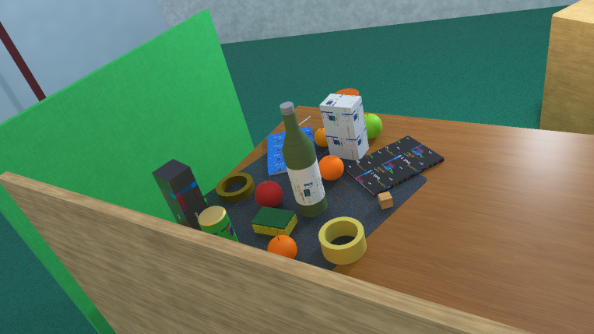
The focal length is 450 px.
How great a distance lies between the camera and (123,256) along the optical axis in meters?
0.754

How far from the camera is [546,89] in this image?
2.330m

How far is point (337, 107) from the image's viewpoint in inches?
47.16

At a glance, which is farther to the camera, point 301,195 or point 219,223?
point 301,195

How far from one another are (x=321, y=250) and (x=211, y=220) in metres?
0.259

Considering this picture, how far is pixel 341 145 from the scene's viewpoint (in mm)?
1274

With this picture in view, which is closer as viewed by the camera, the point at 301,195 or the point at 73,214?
the point at 73,214

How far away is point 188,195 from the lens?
3.630 feet

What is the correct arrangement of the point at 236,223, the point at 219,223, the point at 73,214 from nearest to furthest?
1. the point at 73,214
2. the point at 219,223
3. the point at 236,223

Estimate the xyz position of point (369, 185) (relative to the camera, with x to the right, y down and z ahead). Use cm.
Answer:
(18.8, 4.9, 116.1)

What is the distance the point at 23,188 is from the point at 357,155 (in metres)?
0.799

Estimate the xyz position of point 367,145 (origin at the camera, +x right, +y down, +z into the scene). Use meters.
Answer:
(0.204, -0.061, 1.301)

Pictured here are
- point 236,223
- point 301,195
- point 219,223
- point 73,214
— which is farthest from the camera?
point 236,223

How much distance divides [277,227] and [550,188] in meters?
0.647

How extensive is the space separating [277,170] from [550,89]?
1.759 metres

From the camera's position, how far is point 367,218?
1080 mm

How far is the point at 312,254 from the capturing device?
102.4 cm

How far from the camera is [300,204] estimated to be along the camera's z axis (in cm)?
111.7

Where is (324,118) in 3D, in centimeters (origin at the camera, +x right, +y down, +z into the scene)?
(7.6, -13.4, 124.8)

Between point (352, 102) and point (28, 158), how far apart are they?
847 millimetres

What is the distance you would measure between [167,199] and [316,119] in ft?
1.972

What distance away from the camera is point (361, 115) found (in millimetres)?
1239
